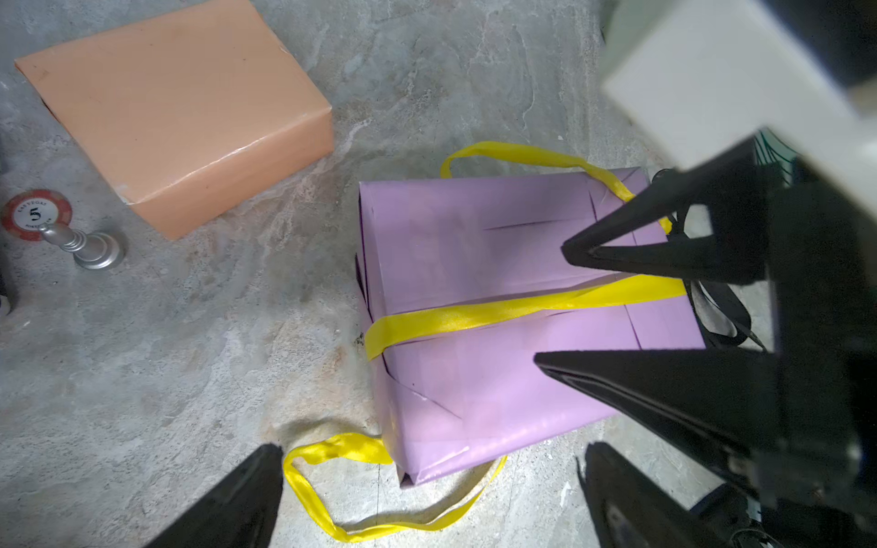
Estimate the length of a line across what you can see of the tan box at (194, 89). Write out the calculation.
Actual size ~ 16.9 cm
Endpoints: (94, 165), (271, 31)
Size in the image = sqrt((271 - 94)**2 + (165 - 31)**2) = 222 px
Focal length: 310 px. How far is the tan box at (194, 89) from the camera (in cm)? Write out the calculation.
Distance from the camera = focal length * actual size / size in the image = 310 * 16.9 / 222 = 23.6 cm
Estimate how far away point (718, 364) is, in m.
0.09
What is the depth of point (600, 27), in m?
0.50
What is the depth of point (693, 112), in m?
0.06
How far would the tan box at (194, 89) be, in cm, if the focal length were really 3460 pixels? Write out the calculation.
Distance from the camera = focal length * actual size / size in the image = 3460 * 16.9 / 222 = 263.4 cm
